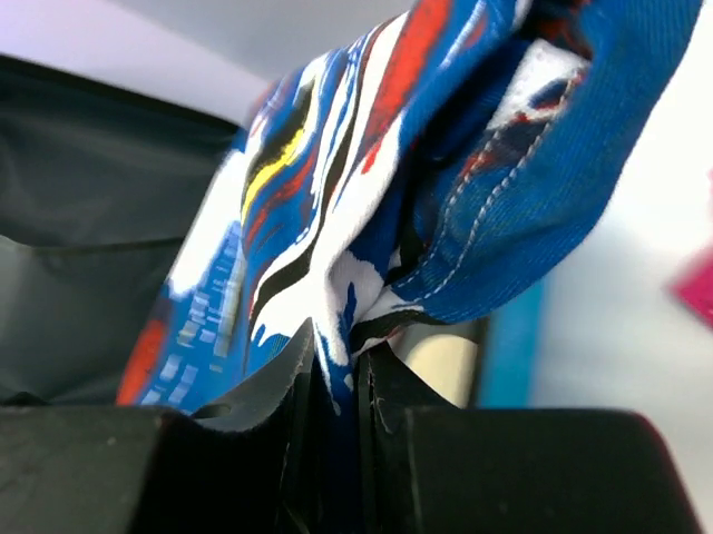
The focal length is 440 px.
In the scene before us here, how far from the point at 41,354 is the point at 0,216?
0.173m

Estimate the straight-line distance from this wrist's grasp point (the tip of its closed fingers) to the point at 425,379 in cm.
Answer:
30.7

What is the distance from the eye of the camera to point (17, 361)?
1.721ft

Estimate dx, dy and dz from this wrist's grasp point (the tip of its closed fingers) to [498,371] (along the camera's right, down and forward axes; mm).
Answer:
(109, 56, 177)

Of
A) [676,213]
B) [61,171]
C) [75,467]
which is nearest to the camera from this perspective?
[75,467]

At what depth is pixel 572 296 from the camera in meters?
0.375

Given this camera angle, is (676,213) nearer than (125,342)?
Yes

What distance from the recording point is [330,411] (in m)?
0.105

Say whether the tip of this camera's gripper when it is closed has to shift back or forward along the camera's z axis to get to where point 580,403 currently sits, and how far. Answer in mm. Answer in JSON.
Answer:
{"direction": "forward", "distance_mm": 202}

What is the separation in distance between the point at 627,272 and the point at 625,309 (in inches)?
1.20

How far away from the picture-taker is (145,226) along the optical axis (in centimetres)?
60.1

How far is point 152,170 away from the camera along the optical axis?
0.604 m

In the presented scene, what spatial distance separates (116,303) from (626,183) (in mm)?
602

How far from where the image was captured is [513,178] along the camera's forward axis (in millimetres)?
101

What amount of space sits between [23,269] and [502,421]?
64.6 centimetres

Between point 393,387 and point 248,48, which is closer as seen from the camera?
point 393,387

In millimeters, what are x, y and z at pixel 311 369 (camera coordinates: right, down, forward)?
(-11, 22, 99)

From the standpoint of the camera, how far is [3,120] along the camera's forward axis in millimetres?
508

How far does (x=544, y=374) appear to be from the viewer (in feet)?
1.237

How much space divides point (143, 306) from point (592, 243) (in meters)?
0.552

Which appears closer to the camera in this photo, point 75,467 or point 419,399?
point 75,467

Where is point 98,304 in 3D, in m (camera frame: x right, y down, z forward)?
(-0.341, 0.045, 0.573)

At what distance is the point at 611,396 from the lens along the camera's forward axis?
0.336 metres

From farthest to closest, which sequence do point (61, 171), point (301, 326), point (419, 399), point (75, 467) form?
point (61, 171) > point (301, 326) > point (419, 399) > point (75, 467)

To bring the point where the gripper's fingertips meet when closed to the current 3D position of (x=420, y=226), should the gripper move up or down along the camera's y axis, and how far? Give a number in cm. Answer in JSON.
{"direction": "up", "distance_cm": 3.1}

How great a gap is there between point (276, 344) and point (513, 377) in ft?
0.801

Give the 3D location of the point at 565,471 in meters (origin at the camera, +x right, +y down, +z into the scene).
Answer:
(0.015, 0.014, 0.031)
